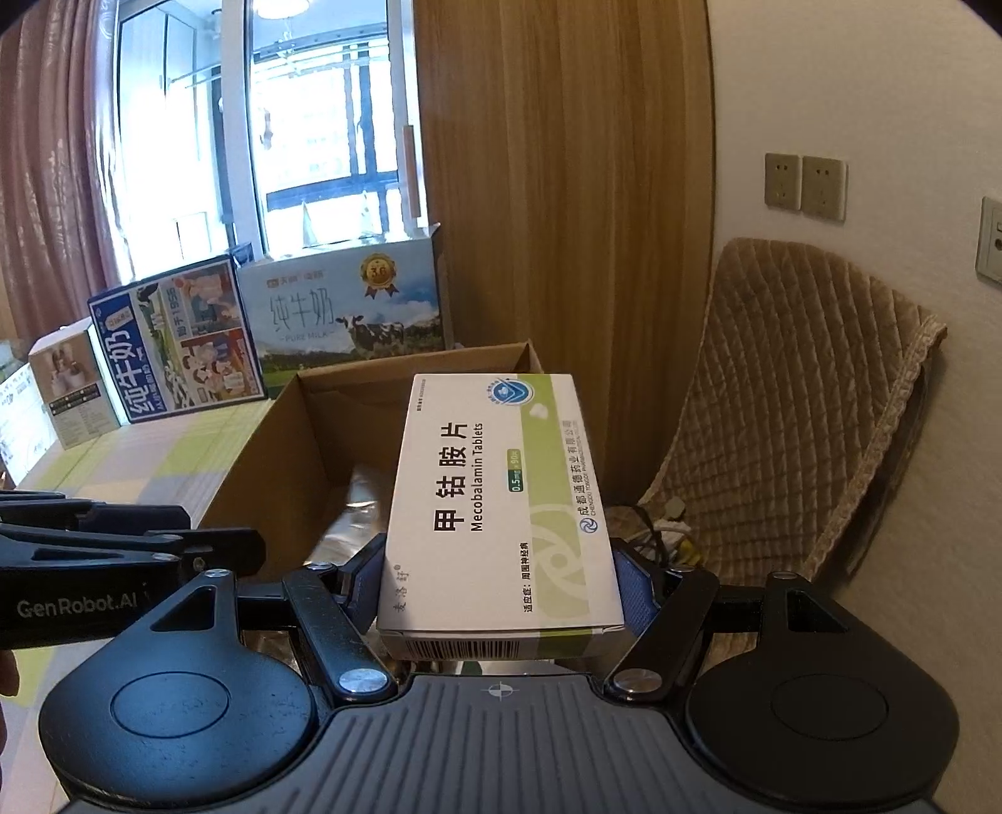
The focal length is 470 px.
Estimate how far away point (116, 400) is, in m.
0.580
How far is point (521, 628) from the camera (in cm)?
10.8
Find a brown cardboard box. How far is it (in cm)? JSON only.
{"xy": [339, 416], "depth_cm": 40.7}
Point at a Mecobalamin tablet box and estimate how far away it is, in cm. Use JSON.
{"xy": [499, 558], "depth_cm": 12.3}
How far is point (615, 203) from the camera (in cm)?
68.7
